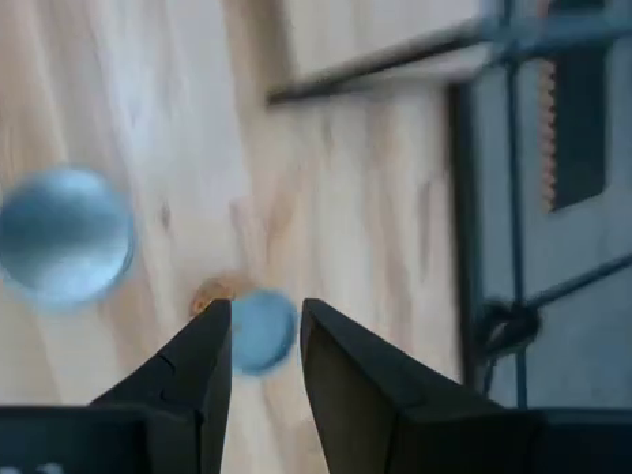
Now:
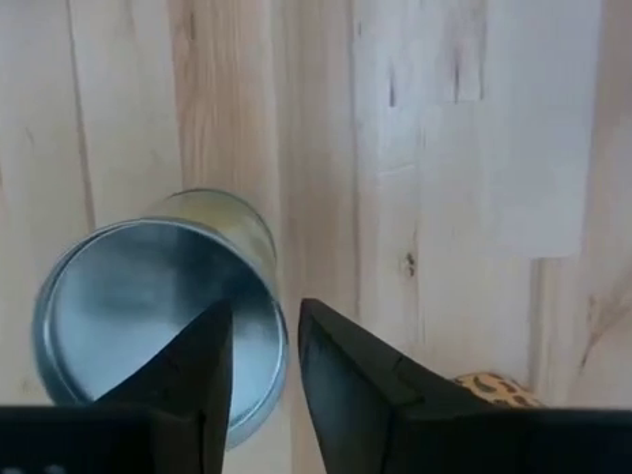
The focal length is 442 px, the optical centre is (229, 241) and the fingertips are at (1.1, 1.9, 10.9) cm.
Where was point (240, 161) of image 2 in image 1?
[42, 167]
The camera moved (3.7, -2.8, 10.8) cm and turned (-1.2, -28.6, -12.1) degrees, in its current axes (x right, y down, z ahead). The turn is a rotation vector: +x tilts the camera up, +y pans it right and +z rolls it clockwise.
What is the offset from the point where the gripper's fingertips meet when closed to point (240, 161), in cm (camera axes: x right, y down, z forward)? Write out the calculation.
Same point in image 1: (42, 167)
Lens distortion: small
Corrected for the turn = (42, 167) rotated by (1.2, 28.6, 12.1) degrees = (290, 150)
Disparity in x = 290 - 240 = 50 px
Pixels from centre = 290 - 229 = 61 px
Depth = (focal length * move right - pixels from centre * move ahead) / disparity = (442 * 3.7 - 61 * 10.8) / 50 = (1635.4 - 658.8) / 50 = 976.6 / 50 = 19.5 cm
Right of the camera = (x - centre x) * depth / focal length = (240 - 229) * 19.5 / 442 = 0.5 cm
Down from the camera = (y - centre y) * depth / focal length = (161 - 241) * 19.5 / 442 = -3.5 cm
From the fingertips = (right, down, depth) - fingertips = (0.5, -3.5, 19.5) - (1.1, 1.9, 10.9) = (-0.6, -5.4, 8.6) cm
Would closing now pinch that exact spot? no
